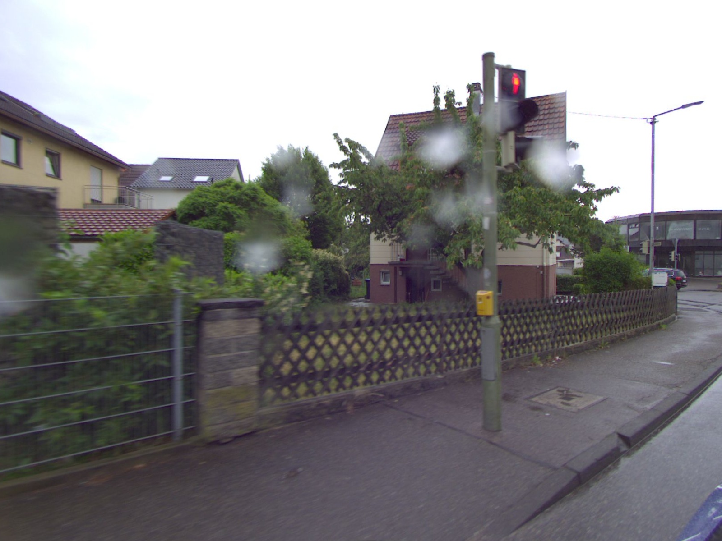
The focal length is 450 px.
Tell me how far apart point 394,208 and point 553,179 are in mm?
4594

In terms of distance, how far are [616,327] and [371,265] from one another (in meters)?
11.3

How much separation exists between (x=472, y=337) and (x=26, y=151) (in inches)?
822

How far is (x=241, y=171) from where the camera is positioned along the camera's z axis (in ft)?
137

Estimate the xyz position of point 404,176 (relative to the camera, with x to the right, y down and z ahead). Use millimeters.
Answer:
(1261, -2588, 12758)

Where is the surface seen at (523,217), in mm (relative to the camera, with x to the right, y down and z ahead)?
(3723, -1176, 10144)

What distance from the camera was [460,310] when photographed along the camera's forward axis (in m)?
13.3

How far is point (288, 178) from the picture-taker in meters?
26.0

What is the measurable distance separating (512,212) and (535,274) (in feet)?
21.5

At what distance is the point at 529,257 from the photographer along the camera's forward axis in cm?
1688

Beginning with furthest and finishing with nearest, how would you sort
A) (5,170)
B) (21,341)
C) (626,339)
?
(5,170), (626,339), (21,341)

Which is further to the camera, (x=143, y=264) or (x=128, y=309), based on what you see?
(x=143, y=264)

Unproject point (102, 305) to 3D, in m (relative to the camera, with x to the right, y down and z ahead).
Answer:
(-1.94, 0.26, 3.43)

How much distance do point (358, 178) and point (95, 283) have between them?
10.4 meters

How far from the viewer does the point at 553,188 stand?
416 inches

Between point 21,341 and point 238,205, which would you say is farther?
point 238,205

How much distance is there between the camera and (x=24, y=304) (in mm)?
3196

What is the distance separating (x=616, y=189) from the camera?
36.7 ft

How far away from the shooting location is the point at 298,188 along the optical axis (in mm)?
26117

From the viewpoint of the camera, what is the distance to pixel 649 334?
931 cm

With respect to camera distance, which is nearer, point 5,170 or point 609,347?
point 609,347

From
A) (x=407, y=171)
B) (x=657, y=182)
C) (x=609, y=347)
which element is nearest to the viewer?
(x=609, y=347)

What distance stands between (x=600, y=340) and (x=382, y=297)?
1226 centimetres
